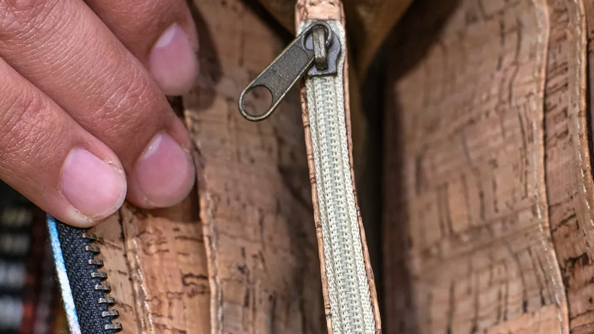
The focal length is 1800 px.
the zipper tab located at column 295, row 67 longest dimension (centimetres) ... 2.0
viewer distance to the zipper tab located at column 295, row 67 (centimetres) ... 29.4
